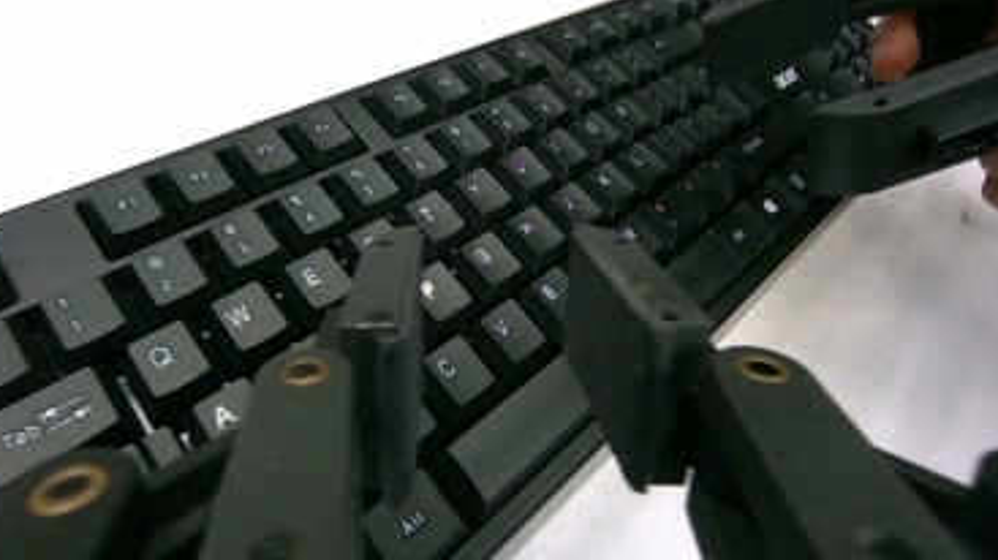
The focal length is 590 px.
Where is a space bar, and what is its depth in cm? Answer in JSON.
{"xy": [507, 447], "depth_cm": 13.6}
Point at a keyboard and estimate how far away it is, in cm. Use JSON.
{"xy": [82, 322], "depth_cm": 12.5}
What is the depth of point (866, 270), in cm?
23.1
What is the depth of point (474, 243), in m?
0.164
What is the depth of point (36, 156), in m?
0.170
